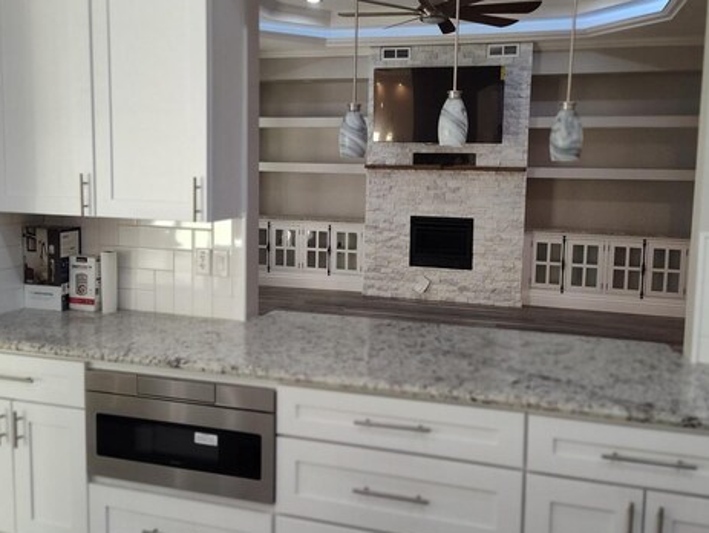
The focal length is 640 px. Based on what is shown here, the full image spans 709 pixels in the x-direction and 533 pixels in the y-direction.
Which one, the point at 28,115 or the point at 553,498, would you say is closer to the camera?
the point at 553,498

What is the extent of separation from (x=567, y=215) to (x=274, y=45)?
3699 mm

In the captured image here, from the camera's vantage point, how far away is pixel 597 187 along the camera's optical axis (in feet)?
22.7

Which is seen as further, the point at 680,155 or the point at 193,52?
the point at 680,155

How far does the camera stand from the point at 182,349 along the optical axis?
2219 millimetres

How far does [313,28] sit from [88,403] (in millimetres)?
5217

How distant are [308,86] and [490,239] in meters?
2.87

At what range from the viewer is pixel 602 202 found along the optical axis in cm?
694

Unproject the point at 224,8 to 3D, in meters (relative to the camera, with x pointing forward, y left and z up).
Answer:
(2.28, 0.47, 0.94)

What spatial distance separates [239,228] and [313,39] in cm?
466

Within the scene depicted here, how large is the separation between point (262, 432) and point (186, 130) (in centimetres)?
107

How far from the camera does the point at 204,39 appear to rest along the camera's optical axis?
2.16 metres

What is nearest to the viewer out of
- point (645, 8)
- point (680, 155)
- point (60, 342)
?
point (60, 342)

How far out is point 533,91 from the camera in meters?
6.95

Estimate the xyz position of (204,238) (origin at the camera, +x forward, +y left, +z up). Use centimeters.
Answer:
(265, 63, 12)

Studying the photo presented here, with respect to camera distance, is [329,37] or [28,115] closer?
[28,115]

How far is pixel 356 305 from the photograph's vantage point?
6517 mm

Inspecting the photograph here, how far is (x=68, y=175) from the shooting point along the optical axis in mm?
2391

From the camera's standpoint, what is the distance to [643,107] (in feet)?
22.0

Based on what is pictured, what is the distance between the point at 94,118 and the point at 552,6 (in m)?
4.87

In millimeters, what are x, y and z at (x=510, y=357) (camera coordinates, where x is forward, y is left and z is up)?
(2237, -535, -311)

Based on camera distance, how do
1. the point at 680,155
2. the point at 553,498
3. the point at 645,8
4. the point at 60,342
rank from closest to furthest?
the point at 553,498
the point at 60,342
the point at 645,8
the point at 680,155

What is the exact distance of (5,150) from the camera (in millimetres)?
2467
